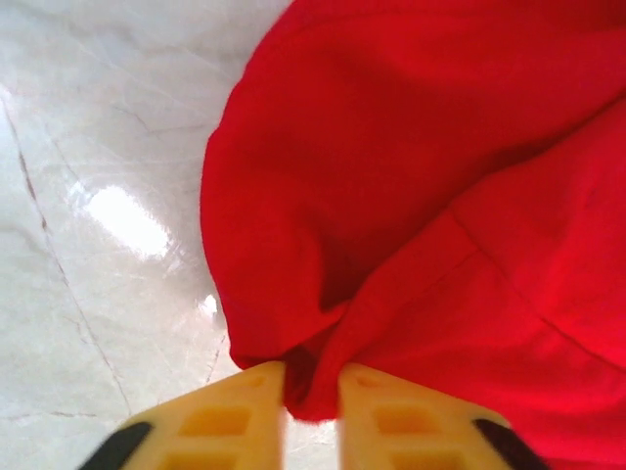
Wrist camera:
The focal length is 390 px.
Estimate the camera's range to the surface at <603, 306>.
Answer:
10 centimeters
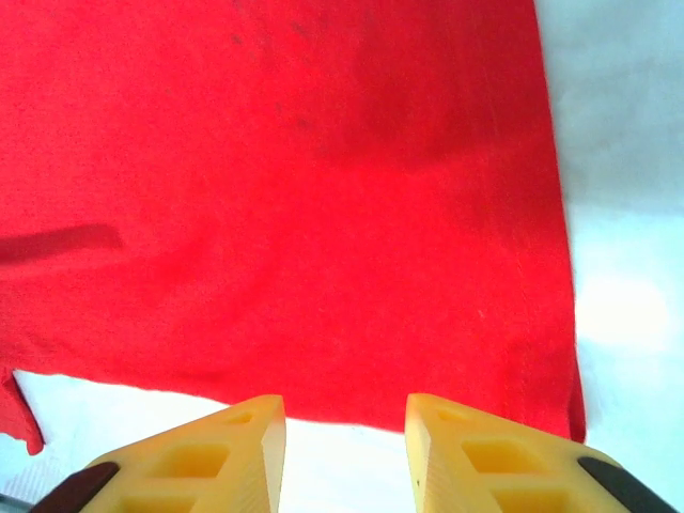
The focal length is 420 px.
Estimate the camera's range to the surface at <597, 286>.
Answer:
12 centimeters
